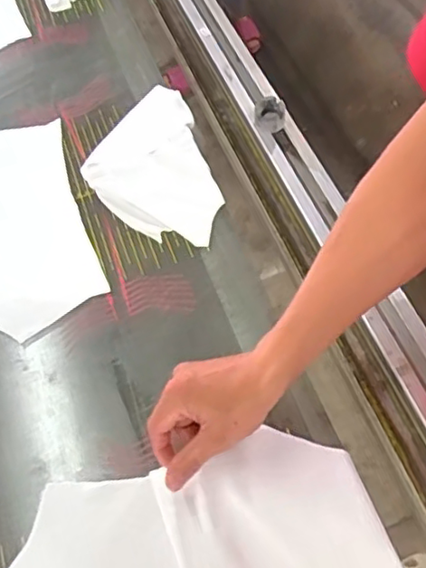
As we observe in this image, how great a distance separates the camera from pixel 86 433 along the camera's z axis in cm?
61.6

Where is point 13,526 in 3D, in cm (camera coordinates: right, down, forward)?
(-17.9, 21.4, 57.8)

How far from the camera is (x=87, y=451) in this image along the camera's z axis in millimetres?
606

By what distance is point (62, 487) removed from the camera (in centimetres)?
58.9

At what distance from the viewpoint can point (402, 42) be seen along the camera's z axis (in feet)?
6.42

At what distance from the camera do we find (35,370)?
0.65m

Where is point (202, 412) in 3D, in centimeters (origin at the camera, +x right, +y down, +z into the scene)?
(-1.0, 10.8, 54.3)

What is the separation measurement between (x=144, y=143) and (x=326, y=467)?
439 mm

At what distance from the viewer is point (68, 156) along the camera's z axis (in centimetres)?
78.8

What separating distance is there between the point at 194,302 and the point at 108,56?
0.45 metres

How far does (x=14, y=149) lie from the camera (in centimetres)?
79.5

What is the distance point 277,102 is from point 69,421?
0.43 metres

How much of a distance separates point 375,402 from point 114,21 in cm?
69.8

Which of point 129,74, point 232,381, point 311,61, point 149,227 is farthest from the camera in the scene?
point 311,61

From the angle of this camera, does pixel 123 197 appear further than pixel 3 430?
Yes

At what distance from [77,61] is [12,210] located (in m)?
0.27

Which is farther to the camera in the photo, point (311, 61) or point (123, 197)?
point (311, 61)

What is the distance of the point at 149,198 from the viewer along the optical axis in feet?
2.43

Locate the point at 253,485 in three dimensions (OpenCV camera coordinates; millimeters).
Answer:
(36, 178, 581)

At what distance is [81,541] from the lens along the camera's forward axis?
56.2 cm

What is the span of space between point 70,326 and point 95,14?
54.8cm

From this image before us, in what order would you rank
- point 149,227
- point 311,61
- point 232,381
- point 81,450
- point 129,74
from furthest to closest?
point 311,61
point 129,74
point 149,227
point 81,450
point 232,381

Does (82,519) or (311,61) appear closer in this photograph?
(82,519)
